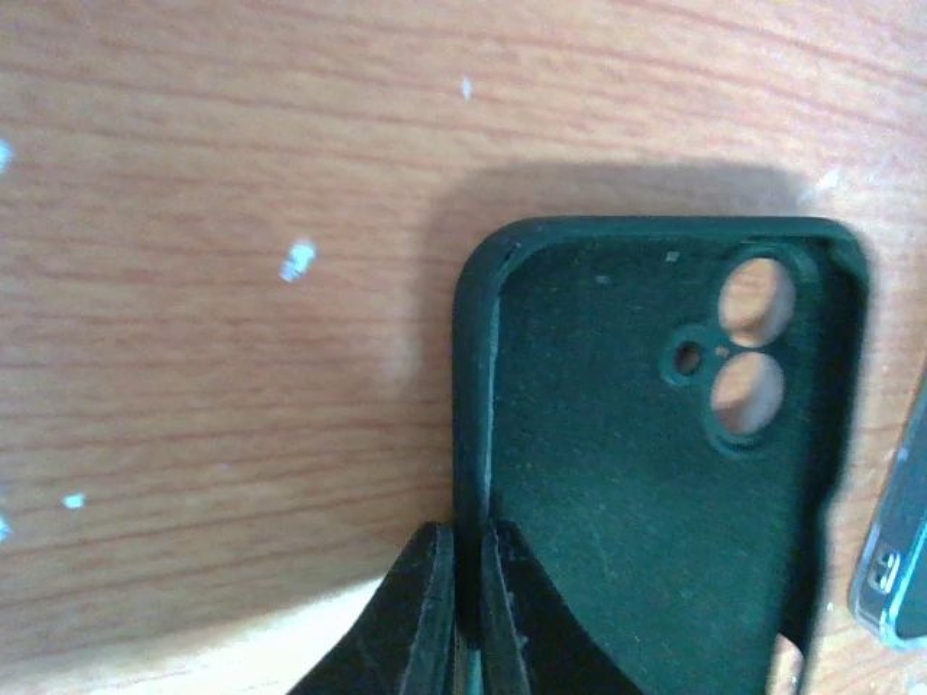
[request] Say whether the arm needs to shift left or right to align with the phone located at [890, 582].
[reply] right
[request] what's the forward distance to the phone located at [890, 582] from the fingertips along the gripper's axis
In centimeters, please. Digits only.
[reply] 3.2
